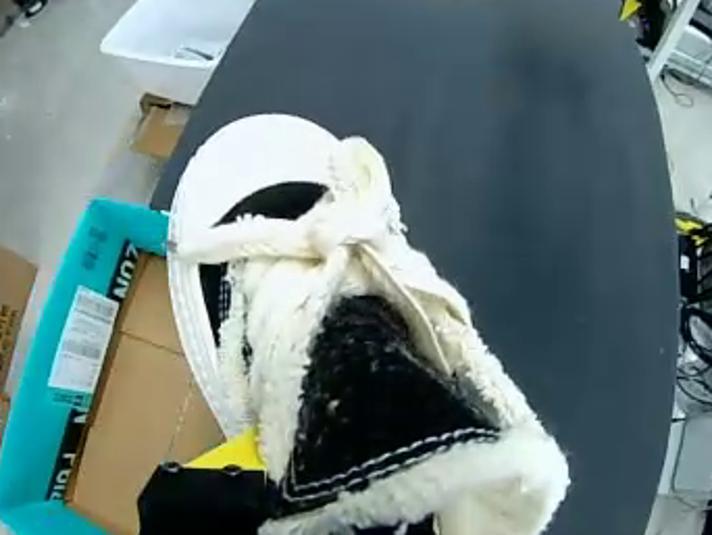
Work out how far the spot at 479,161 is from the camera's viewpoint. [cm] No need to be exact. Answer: 53 cm
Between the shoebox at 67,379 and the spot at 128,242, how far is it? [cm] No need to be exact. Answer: 17 cm
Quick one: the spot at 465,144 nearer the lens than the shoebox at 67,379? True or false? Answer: false
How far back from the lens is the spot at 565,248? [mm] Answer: 484 mm
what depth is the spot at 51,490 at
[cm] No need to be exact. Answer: 36 cm
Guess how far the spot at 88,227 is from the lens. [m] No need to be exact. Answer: 0.37 m
